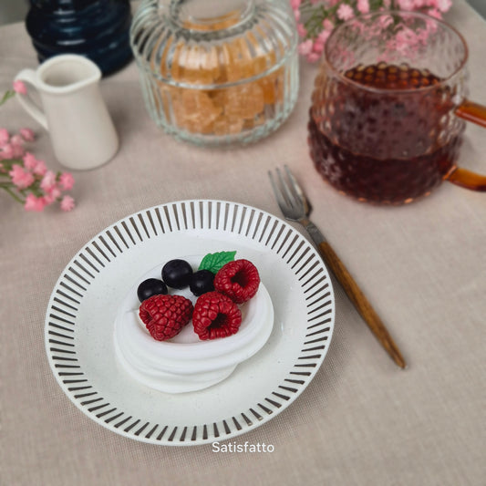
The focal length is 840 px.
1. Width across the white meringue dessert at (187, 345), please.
Approx. 3.1 inches
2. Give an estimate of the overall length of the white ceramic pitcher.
Approx. 3.0 inches
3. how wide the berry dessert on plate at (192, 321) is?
Approx. 3.3 inches
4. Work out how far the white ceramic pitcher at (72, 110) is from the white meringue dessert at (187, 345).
Approx. 7.6 inches
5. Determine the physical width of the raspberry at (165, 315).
Approx. 0.9 inches
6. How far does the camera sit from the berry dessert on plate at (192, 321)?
Approx. 17.1 inches
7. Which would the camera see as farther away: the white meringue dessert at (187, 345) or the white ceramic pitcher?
The white ceramic pitcher
